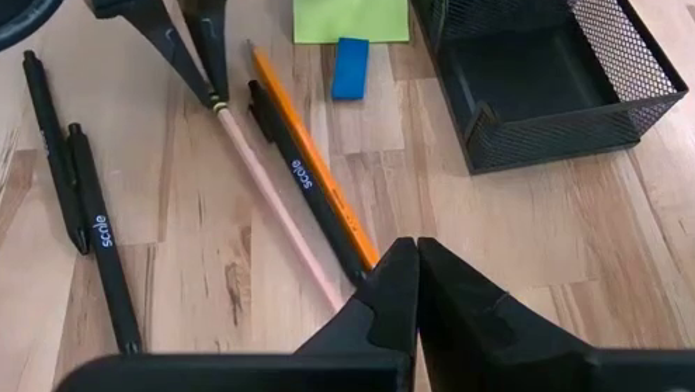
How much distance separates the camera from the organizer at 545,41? approx. 29.3 cm
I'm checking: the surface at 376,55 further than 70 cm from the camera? no
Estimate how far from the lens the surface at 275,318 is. approx. 22.4 cm
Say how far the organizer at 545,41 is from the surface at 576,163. approx. 9.3 cm
